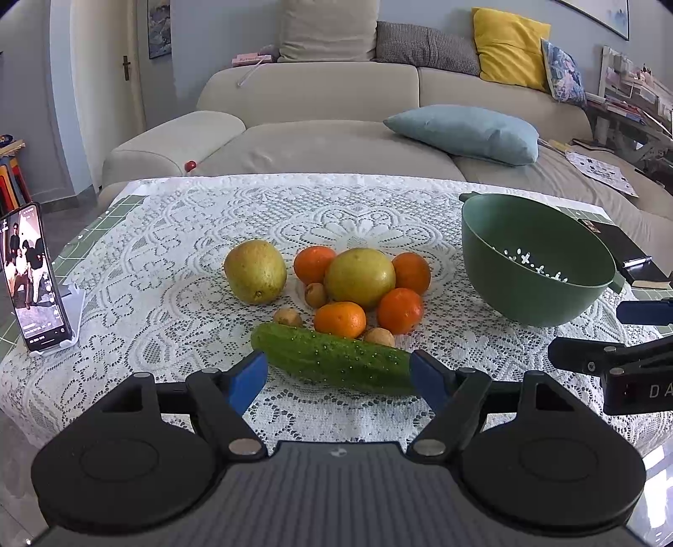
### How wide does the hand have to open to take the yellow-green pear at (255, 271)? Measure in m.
0.06 m.

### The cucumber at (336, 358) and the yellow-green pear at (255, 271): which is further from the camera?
The yellow-green pear.

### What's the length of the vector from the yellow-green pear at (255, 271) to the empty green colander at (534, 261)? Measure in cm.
36 cm.

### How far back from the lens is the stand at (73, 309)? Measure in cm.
29 cm.

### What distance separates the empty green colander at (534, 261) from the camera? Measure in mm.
374 mm.

